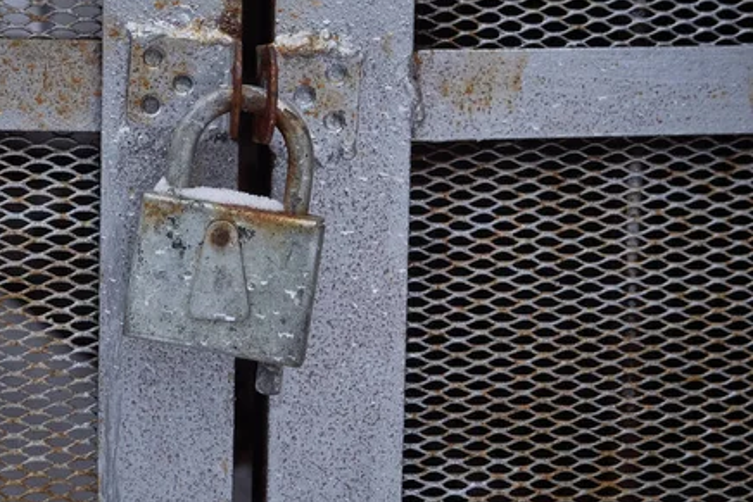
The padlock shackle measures 5 cm across.
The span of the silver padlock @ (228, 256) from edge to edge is 6 cm.
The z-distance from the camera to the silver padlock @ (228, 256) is 46 cm.
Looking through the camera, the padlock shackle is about 48 cm away.
